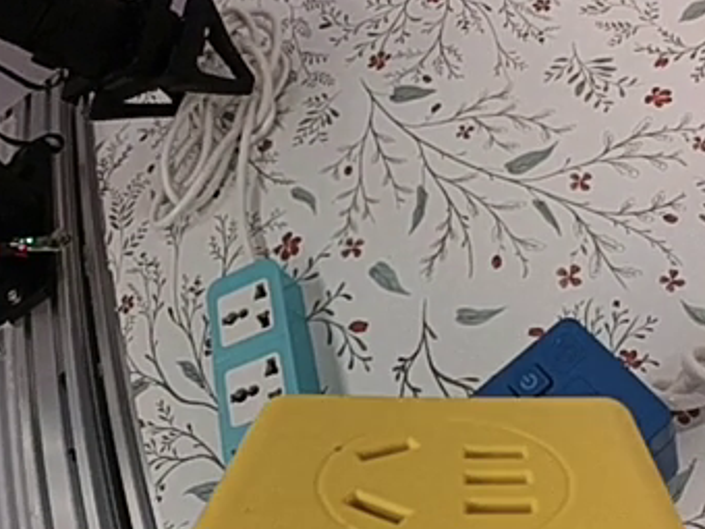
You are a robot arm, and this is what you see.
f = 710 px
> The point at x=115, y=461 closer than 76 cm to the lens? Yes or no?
Yes.
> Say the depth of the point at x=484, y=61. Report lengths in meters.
0.470 m or so.
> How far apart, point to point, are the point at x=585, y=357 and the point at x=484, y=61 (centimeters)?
Somewhere around 28.7 cm.
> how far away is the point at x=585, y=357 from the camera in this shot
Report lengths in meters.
That's 0.242 m.
